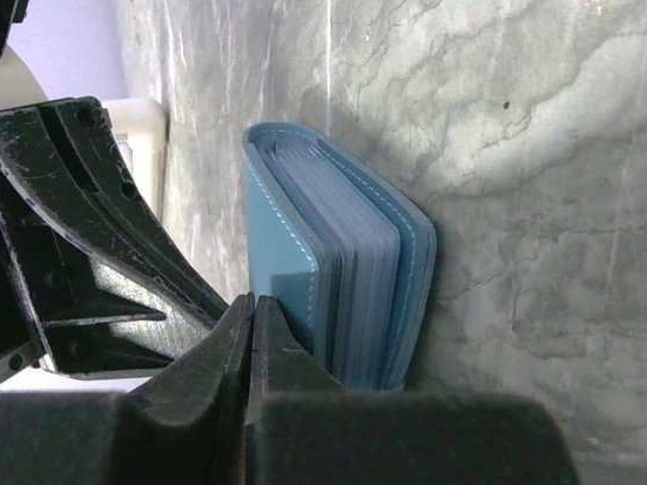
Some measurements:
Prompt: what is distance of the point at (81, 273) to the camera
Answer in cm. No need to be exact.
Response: Around 18 centimeters

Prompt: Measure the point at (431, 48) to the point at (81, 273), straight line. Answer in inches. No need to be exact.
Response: Around 6 inches

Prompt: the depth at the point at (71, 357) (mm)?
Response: Around 188 millimeters

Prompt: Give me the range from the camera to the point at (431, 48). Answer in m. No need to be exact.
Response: Around 0.10 meters

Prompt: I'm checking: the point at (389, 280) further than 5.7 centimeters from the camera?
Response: Yes

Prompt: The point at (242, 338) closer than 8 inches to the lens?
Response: Yes

